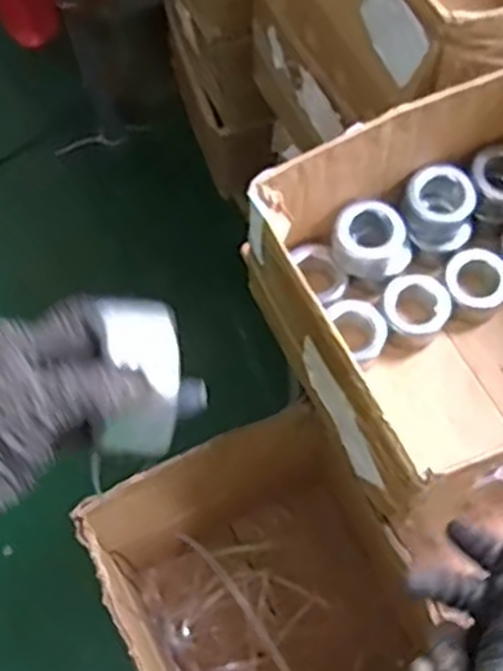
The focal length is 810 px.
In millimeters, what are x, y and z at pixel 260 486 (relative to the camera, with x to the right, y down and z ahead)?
(12, 196, 1028)

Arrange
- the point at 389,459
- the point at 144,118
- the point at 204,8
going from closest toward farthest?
the point at 389,459
the point at 204,8
the point at 144,118

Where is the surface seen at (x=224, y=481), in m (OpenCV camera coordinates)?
(-0.031, 0.172, 0.934)

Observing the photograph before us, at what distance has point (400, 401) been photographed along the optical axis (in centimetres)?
81.6

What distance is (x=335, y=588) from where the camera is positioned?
1025mm

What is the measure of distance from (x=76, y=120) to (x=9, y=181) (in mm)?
197

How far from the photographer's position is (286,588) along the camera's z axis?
1.03 m

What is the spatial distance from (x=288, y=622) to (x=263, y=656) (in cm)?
6.1

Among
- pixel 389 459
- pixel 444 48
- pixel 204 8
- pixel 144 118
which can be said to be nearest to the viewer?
pixel 389 459

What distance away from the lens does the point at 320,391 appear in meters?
0.76

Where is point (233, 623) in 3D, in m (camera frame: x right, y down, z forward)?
(-0.023, 0.369, 0.999)

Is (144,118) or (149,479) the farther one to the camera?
(144,118)

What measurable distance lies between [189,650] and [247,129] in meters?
0.81

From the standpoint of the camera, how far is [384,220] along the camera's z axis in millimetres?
830

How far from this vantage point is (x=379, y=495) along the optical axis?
74.4 cm

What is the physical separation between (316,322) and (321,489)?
0.47 meters

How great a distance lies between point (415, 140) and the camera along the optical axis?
818mm

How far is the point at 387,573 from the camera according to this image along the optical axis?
1007 millimetres

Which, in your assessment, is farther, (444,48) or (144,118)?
(144,118)

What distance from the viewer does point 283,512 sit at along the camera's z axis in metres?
1.10

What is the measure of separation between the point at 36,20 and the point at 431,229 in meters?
1.27

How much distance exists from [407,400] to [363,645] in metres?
0.36
